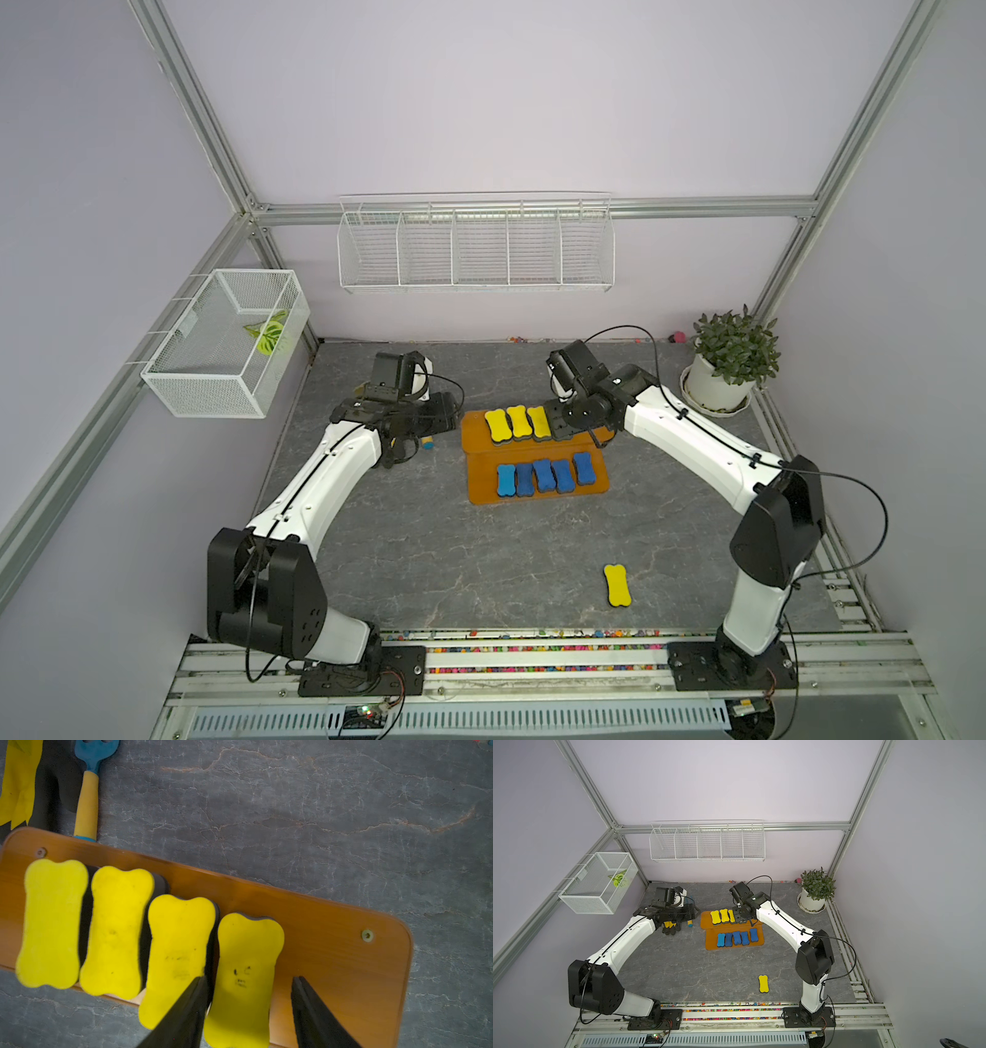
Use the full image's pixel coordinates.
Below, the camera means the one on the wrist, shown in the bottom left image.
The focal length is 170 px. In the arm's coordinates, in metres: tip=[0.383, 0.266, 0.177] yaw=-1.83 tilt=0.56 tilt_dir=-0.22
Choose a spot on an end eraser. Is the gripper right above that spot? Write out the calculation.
End eraser: at (248, 942)
Spot straight below the gripper: (248, 988)
Error right in the image ~ 0.000 m
Error up in the image ~ 0.023 m
Image right, in the arm's axes = (cos(yaw), sin(yaw)) = (cos(-1.83), sin(-1.83)) = (-0.256, -0.967)
Image up, in the arm's axes = (-sin(yaw), cos(yaw)) = (0.967, -0.256)
Move = error right * image right + error up * image up = 0.000 * (-0.256, -0.967) + 0.023 * (0.967, -0.256) = (0.022, -0.006) m
Target = tip + move = (0.383, 0.266) + (0.022, -0.006) = (0.405, 0.260) m
Length of the move = sqrt(0.022**2 + (-0.006)**2) = 0.023 m
Lined up (within 0.02 m)? 0.023 >= 0.02, so no
